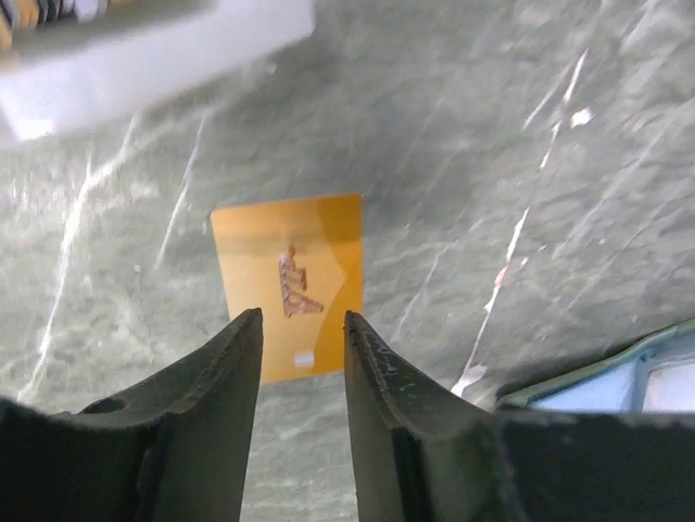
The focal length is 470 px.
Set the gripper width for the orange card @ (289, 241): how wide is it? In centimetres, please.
I'd say 5.4 centimetres.
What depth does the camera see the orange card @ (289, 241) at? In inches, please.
The camera is 6.9 inches from the orange card @ (289, 241).
